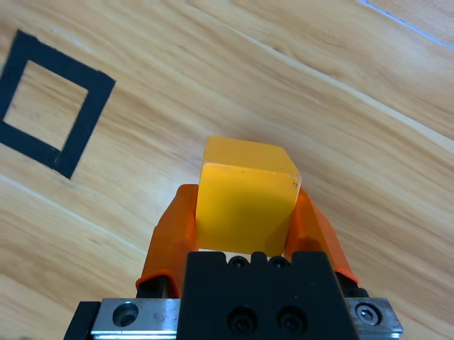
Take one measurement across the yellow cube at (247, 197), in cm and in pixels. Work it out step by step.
Actual size ~ 4.2 cm
Edge pixels: (199, 190), (294, 205)
Size in pixels = sqrt((294 - 199)**2 + (205 - 190)**2) = 96 px
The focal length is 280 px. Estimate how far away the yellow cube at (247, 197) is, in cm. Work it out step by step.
Distance = focal length * actual size / size in pixels = 280 * 4.2 / 96 = 12.2 cm
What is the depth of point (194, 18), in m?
0.240
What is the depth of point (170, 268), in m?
0.092
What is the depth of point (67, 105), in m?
0.254
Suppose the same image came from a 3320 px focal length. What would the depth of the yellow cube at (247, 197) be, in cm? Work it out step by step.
Distance = focal length * actual size / size in pixels = 3320 * 4.2 / 96 = 145.2 cm
